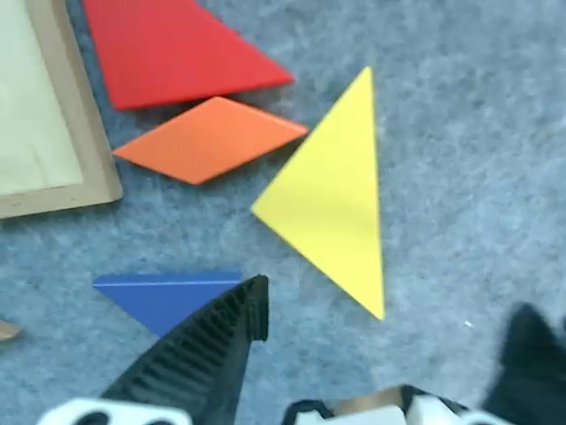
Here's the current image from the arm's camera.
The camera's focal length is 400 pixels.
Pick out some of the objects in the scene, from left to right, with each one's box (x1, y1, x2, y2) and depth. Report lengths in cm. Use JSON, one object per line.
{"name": "small wooden piece", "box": [0, 0, 122, 219], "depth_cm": 15.7}
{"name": "small wooden piece", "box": [0, 321, 20, 341], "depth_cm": 18.3}
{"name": "red triangle block", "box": [83, 0, 294, 110], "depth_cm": 13.9}
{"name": "blue triangle block", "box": [93, 272, 241, 337], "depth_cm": 17.0}
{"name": "red triangle block", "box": [113, 97, 308, 184], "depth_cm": 14.7}
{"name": "yellow triangle block", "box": [252, 67, 385, 319], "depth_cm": 15.2}

